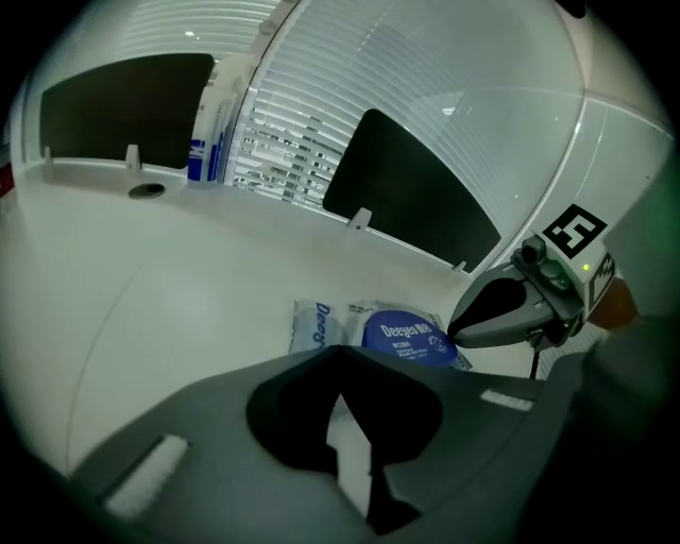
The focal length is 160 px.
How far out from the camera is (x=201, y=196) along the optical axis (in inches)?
8.06

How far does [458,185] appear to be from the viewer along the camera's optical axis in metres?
0.35

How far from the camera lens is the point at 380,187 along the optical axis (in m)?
0.33

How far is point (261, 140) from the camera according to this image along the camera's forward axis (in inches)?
9.68

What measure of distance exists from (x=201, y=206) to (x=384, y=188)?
35.0 cm

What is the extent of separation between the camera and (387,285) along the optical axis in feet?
0.83

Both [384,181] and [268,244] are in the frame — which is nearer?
[268,244]

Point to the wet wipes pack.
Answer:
(316, 325)

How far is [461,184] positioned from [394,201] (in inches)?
8.68

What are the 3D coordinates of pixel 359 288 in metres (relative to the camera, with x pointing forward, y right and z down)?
(0.214, 0.025, 0.024)

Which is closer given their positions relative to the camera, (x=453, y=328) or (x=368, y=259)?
(x=453, y=328)

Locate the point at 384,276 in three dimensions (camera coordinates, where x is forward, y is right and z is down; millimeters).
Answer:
(269, 74, 11)

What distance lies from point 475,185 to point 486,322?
19.78 inches

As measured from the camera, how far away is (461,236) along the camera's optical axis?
1.600 ft

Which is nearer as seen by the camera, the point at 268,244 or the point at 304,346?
the point at 304,346

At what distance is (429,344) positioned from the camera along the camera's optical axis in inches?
5.43

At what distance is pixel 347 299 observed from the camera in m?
0.19

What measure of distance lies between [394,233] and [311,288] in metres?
0.33
